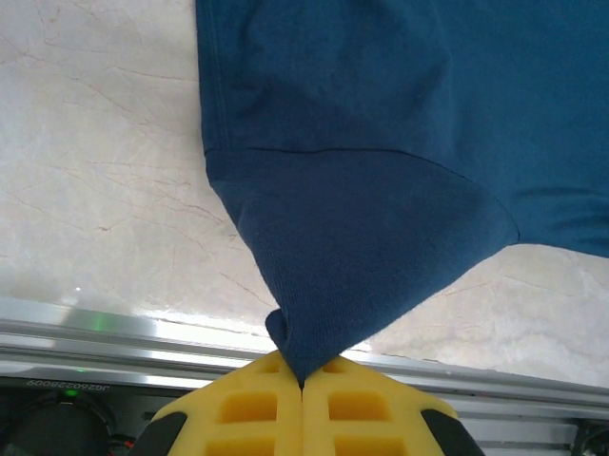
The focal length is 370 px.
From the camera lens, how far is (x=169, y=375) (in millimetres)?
263

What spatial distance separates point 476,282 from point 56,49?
0.37 meters

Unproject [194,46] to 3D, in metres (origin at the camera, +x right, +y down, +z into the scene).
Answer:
(-0.070, -0.122, 0.247)

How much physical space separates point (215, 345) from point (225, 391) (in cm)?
21.4

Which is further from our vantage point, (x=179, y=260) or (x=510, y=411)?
(x=510, y=411)

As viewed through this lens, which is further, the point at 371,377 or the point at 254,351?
the point at 254,351

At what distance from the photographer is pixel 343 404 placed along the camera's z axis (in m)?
0.07

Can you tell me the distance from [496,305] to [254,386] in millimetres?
344

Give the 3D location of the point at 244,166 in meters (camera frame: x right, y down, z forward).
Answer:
(-0.036, -0.041, 0.245)

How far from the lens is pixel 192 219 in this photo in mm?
259

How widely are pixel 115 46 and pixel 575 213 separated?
0.40m

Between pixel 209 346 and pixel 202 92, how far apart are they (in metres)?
0.18

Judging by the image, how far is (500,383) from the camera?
0.36 m

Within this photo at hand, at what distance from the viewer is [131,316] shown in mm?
253

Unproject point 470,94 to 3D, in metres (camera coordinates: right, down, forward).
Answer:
(0.139, -0.109, 0.300)

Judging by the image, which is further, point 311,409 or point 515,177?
point 515,177

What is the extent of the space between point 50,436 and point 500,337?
36.4 centimetres

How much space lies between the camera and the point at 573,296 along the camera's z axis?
1.258 ft

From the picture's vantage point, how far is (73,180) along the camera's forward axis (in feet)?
0.77

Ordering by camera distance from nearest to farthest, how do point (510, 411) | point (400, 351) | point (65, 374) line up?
point (65, 374) → point (400, 351) → point (510, 411)

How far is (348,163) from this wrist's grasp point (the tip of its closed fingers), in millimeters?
188

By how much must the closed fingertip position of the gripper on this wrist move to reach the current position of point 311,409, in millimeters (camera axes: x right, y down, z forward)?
(1, -4, -29)

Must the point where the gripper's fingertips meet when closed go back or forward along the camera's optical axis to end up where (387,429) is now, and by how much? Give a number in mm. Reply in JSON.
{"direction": "back", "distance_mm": 34}

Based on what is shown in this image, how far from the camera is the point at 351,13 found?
0.865ft

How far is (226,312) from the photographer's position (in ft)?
0.90

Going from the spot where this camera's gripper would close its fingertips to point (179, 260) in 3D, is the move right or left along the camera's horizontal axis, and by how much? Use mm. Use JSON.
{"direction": "left", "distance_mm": 84}

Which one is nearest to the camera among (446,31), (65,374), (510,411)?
(65,374)
